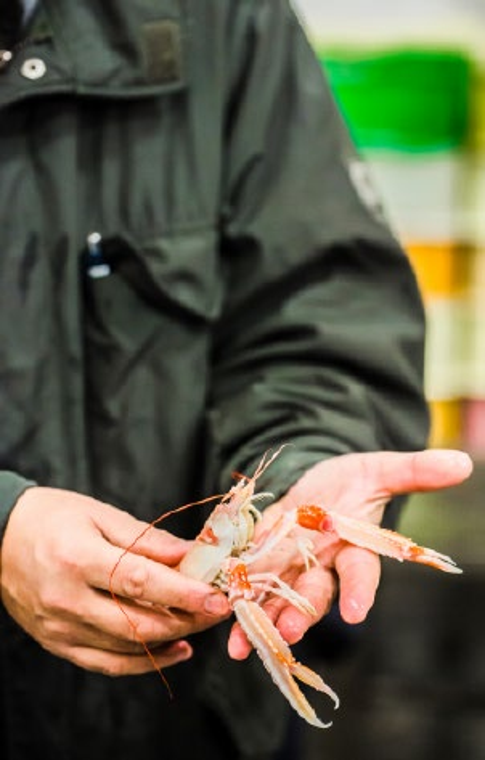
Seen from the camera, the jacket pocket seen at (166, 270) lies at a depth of 1.2 m.
